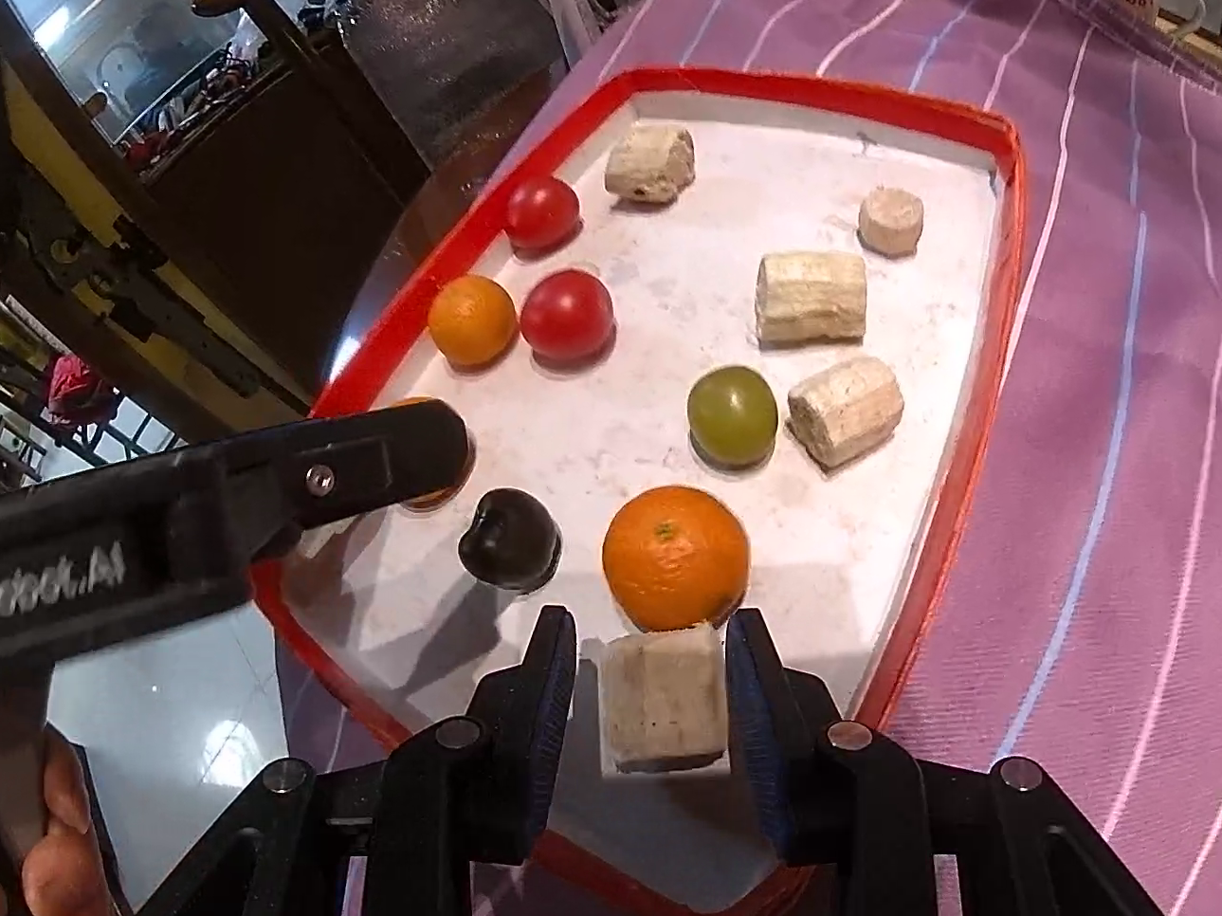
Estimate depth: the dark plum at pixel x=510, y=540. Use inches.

6.0 inches

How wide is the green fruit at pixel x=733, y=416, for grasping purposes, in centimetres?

2.5 centimetres

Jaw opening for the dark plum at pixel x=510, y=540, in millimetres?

27 millimetres

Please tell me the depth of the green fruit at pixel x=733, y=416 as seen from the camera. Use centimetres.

15.4 centimetres

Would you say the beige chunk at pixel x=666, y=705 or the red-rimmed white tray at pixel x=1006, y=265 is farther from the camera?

The red-rimmed white tray

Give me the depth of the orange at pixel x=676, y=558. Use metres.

0.129 metres

